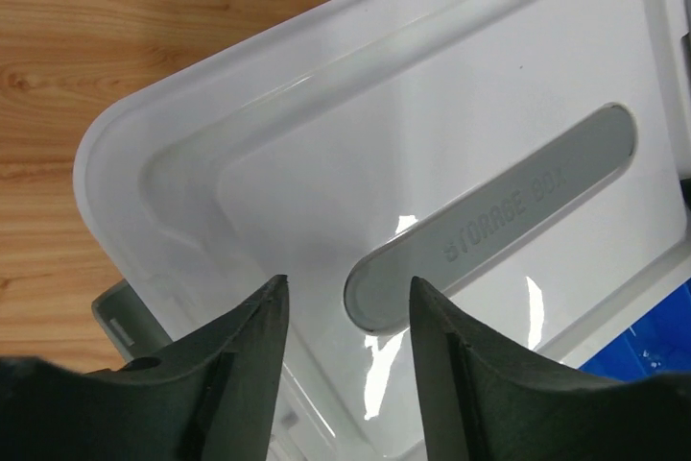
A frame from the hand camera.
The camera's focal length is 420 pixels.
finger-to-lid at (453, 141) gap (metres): 0.072
